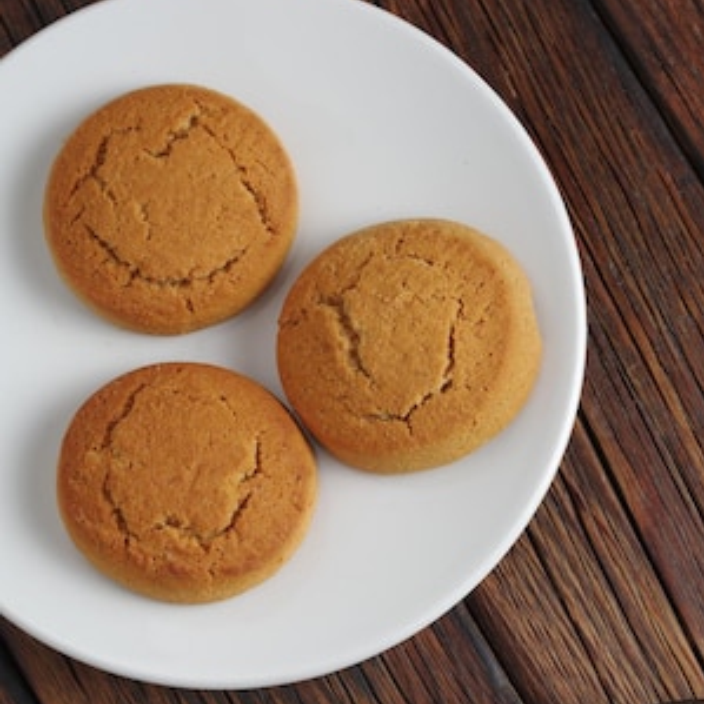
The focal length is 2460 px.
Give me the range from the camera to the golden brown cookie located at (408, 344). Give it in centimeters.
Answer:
54 cm, roughly.
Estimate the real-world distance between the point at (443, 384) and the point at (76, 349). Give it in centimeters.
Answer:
About 9 cm, straight-line.
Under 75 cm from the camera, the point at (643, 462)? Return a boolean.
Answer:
True
